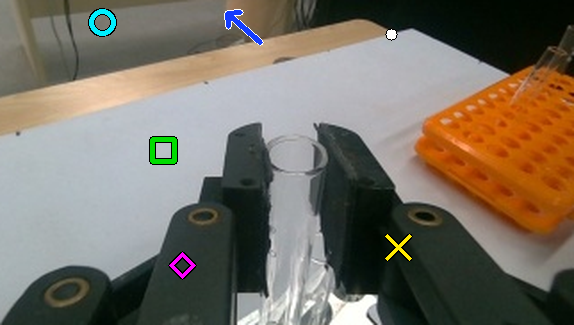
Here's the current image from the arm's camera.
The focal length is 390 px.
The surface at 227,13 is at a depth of 2300 mm.
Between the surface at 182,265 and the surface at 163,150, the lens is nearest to the surface at 182,265.
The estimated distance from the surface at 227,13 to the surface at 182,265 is 2446 mm.
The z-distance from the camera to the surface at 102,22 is 1983 mm.
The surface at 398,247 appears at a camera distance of 74 mm.
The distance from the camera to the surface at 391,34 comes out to 630 mm.
